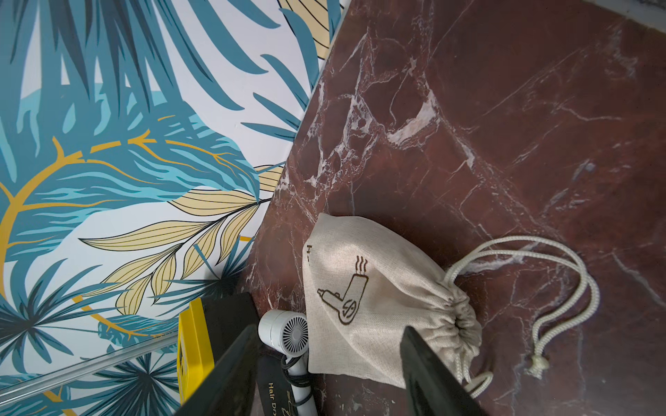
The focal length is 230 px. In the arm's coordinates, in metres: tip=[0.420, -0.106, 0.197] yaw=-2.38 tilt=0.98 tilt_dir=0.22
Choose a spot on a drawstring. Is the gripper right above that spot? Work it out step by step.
Drawstring: at (477, 383)
Going straight down, the gripper lands at: (490, 264)
Offset right in the image ≈ -0.009 m
Offset up in the image ≈ -0.107 m
Image right, in the arm's axes = (cos(yaw), sin(yaw)) = (cos(-2.38), sin(-2.38)) = (-0.724, -0.690)
Image up, in the arm's axes = (-sin(yaw), cos(yaw)) = (0.690, -0.724)
Move = offset right × image right + offset up × image up = -0.009 × (-0.724, -0.690) + (-0.107) × (0.690, -0.724) = (-0.067, 0.084) m
New position = tip + move = (0.420, -0.106) + (-0.067, 0.084) = (0.353, -0.022) m
Length of the move = √((-0.067)² + 0.084²) = 0.107 m
Lined up (within 0.02 m)? 0.107 ≥ 0.02, so no
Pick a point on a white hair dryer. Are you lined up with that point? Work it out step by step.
White hair dryer: at (283, 325)
Going straight down, the gripper lands at: (490, 264)
Offset right in the image ≈ -0.293 m
Offset up in the image ≈ -0.154 m
Image right, in the arm's axes = (cos(yaw), sin(yaw)) = (cos(-2.38), sin(-2.38)) = (-0.724, -0.690)
Image up, in the arm's axes = (-sin(yaw), cos(yaw)) = (0.690, -0.724)
Move = offset right × image right + offset up × image up = -0.293 × (-0.724, -0.690) + (-0.154) × (0.690, -0.724) = (0.106, 0.314) m
New position = tip + move = (0.420, -0.106) + (0.106, 0.314) = (0.526, 0.208) m
Length of the move = √(0.106² + 0.314²) = 0.331 m
Lined up (within 0.02 m)? 0.331 ≥ 0.02, so no
